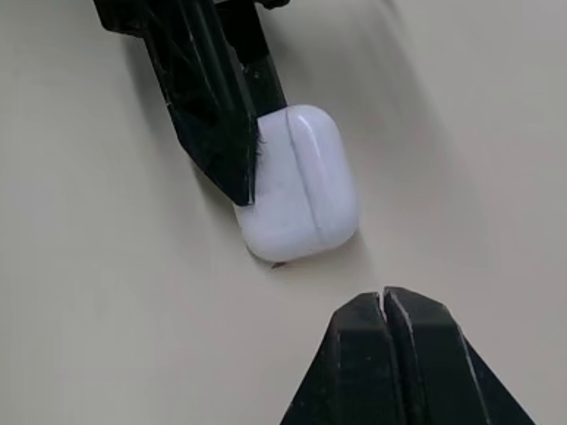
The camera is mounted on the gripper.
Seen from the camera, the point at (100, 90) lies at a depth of 25.2 cm.
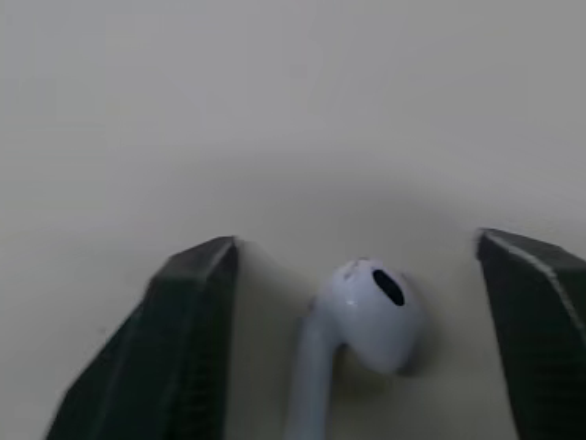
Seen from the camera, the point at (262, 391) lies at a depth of 9.4 cm.
